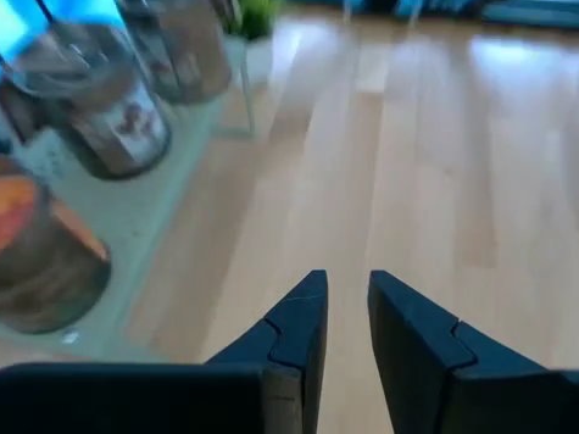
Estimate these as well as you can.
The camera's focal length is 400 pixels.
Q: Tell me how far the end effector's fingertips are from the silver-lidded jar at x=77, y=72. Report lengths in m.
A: 0.247
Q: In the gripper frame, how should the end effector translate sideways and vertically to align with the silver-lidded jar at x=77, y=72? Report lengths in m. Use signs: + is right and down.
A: [-0.163, -0.058]
